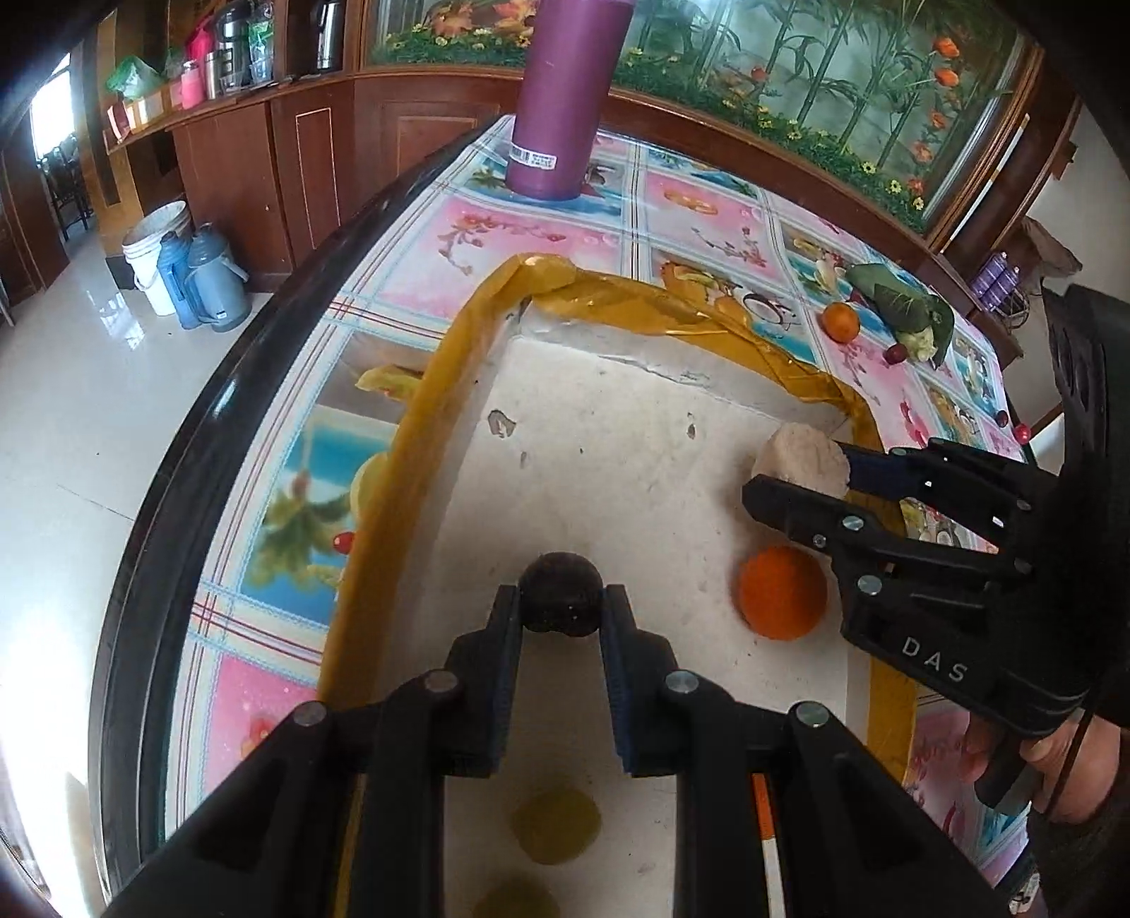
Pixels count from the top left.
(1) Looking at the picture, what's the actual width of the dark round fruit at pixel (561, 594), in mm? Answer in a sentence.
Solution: The dark round fruit at pixel (561, 594) has a width of 22 mm.
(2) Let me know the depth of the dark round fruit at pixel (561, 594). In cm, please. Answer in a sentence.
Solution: The dark round fruit at pixel (561, 594) lies at roughly 11.4 cm from the camera.
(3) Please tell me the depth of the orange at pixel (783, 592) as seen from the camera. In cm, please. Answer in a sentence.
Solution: The z-distance from the camera to the orange at pixel (783, 592) is 13.2 cm.
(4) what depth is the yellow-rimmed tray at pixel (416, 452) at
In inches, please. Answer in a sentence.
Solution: The yellow-rimmed tray at pixel (416, 452) has a depth from the camera of 4.3 in.
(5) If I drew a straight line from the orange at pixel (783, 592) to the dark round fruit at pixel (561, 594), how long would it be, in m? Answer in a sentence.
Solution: The orange at pixel (783, 592) and the dark round fruit at pixel (561, 594) sit about 0.080 m from each other.
